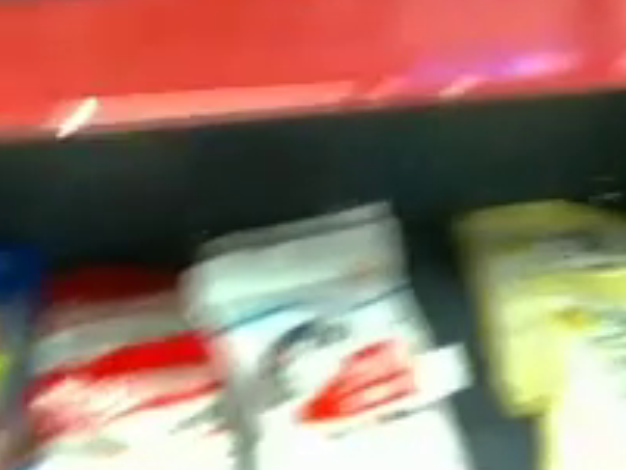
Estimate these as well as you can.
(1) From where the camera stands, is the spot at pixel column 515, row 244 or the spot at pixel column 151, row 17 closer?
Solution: spot at pixel column 151, row 17
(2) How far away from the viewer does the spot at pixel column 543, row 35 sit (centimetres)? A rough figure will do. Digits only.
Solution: 33
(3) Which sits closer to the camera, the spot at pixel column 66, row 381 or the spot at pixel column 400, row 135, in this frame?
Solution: spot at pixel column 66, row 381
